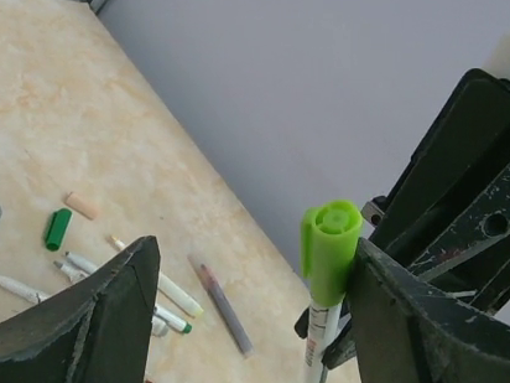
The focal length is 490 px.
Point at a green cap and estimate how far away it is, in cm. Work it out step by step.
Location: (331, 227)
Edge pixels: (301, 246), (353, 257)
Size in the image = √((353 − 301)² + (257 − 246)²) = 53 px
True size ≈ 1.4 cm
Distance from the camera = focal length × true size / size in the image = 490 × 1.4 / 53 = 12.9 cm
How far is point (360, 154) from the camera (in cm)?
66.1
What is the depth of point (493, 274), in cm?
20.2
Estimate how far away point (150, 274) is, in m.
0.137
